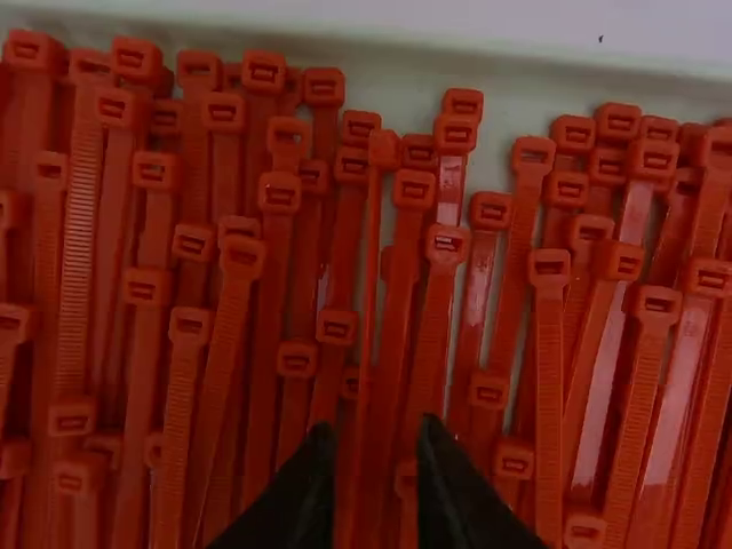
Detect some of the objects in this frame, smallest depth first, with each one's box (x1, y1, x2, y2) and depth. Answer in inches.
1. red cable tie: [624, 257, 732, 549], 3.8 in
2. red cable tie: [183, 234, 268, 547], 3.8 in
3. red cable tie: [90, 87, 150, 424], 3.8 in
4. red cable tie: [568, 140, 678, 503], 3.9 in
5. red cable tie: [563, 240, 644, 490], 3.9 in
6. red cable tie: [241, 50, 286, 217], 3.9 in
7. red cable tie: [602, 285, 682, 549], 4.0 in
8. red cable tie: [152, 307, 214, 549], 4.0 in
9. red cable tie: [396, 223, 470, 541], 4.0 in
10. red cable tie: [647, 167, 701, 286], 4.0 in
11. red cable tie: [241, 117, 312, 508], 4.0 in
12. red cable tie: [22, 151, 69, 549], 4.1 in
13. red cable tie: [173, 50, 223, 307], 4.1 in
14. red cable tie: [528, 248, 570, 547], 4.1 in
15. red cable tie: [358, 169, 436, 541], 4.1 in
16. red cable tie: [278, 66, 304, 117], 4.1 in
17. red cable tie: [303, 67, 358, 269], 4.1 in
18. red cable tie: [277, 159, 329, 469], 4.1 in
19. red cable tie: [447, 191, 514, 440], 4.2 in
20. red cable tie: [469, 136, 556, 448], 4.2 in

